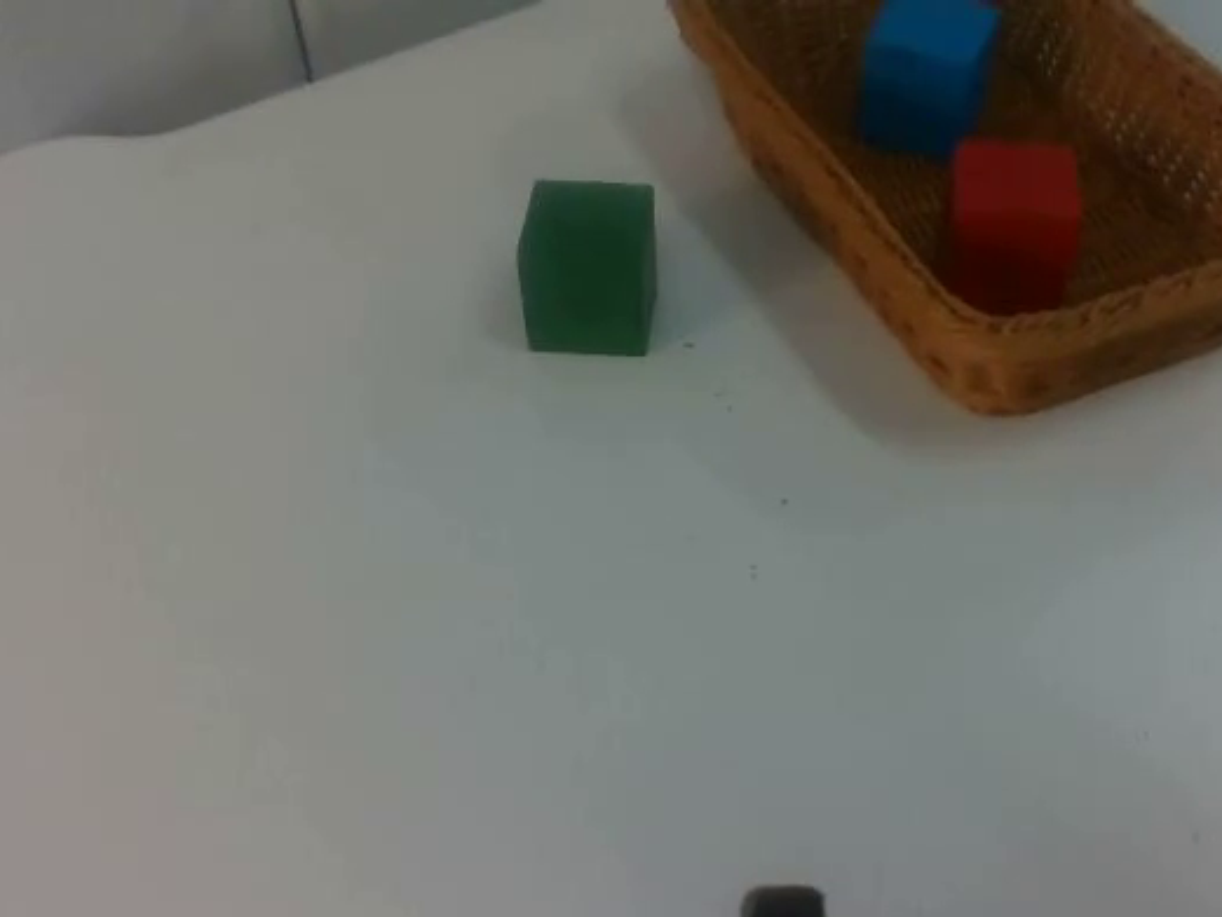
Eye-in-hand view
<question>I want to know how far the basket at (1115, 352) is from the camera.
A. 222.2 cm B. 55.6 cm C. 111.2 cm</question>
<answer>B. 55.6 cm</answer>
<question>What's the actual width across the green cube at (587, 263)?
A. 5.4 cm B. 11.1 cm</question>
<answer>A. 5.4 cm</answer>
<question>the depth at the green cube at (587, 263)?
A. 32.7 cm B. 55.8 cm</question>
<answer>B. 55.8 cm</answer>
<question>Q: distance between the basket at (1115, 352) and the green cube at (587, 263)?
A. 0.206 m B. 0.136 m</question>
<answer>A. 0.206 m</answer>
